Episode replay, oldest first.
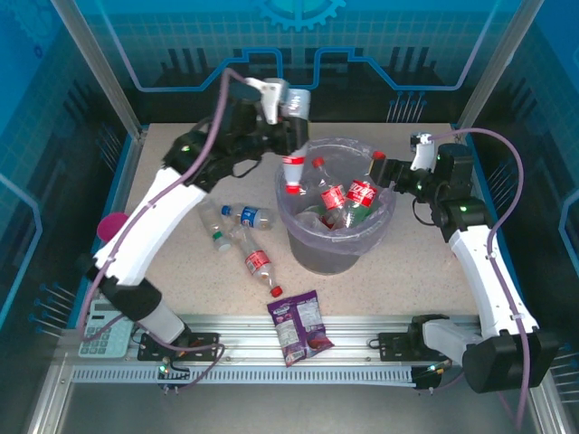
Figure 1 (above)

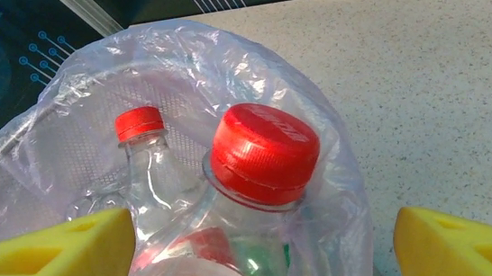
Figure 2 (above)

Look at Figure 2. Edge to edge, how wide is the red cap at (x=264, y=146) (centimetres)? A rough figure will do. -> 3 cm
